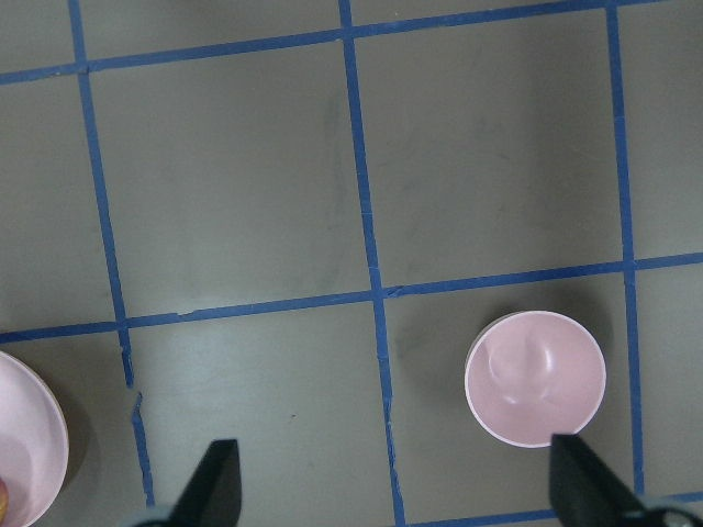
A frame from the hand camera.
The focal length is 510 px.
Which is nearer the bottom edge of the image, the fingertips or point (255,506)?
point (255,506)
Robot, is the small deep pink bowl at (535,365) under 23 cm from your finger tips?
no
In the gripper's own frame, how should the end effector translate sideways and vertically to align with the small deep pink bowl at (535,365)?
right by 15.5 cm / down by 6.8 cm
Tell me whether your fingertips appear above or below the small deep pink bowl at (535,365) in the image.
below
